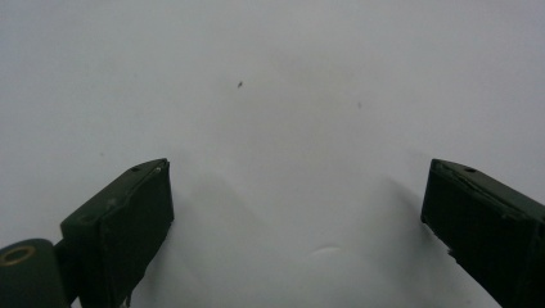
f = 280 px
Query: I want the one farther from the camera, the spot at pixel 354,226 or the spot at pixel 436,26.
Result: the spot at pixel 436,26
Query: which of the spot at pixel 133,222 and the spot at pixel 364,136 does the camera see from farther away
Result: the spot at pixel 364,136
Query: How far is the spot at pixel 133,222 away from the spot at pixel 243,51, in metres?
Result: 0.10 m
